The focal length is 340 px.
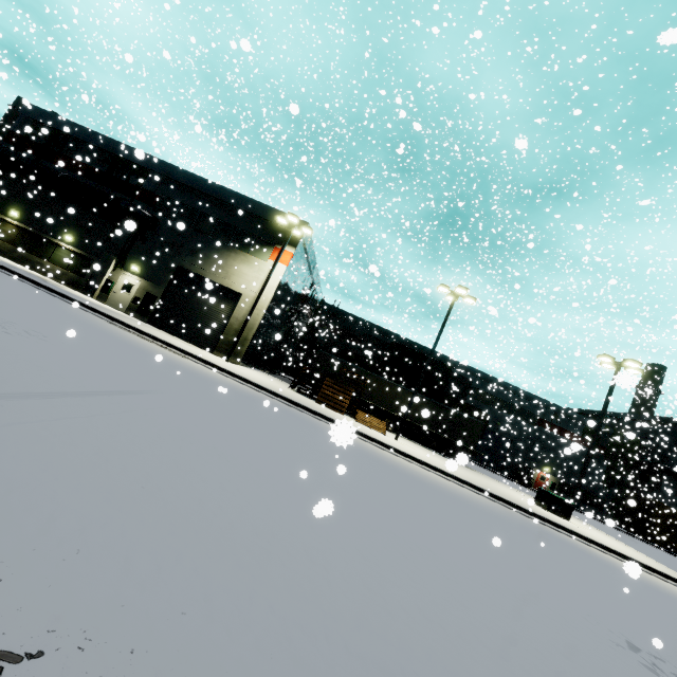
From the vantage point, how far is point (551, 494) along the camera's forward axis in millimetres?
19000

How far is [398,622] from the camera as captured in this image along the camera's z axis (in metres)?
3.12

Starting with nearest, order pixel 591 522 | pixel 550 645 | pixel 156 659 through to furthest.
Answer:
pixel 156 659 < pixel 550 645 < pixel 591 522

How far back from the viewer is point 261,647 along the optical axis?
220cm

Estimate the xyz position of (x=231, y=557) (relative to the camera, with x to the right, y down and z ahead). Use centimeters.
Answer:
(-94, 191, 295)

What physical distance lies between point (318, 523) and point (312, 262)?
2691 cm

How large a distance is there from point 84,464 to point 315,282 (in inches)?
1272

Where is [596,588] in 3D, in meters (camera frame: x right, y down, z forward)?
(5.92, 5.75, 7.79)

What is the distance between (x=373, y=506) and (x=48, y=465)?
5.03m

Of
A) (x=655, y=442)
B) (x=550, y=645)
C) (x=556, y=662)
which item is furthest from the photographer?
(x=655, y=442)

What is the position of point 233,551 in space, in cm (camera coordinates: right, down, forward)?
(-95, 193, 306)

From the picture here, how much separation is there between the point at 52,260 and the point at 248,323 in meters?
14.7

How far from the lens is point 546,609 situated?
510 centimetres

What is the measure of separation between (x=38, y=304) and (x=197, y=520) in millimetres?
12939

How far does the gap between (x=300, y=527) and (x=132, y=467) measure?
2.05 meters

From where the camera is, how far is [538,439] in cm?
4284

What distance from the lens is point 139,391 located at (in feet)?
22.1

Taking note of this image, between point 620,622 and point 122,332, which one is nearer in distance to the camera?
point 620,622

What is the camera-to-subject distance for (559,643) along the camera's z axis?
13.6 feet

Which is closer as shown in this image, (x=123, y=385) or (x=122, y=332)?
(x=123, y=385)

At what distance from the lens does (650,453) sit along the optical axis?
45844mm

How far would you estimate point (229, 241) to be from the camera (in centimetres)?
2384
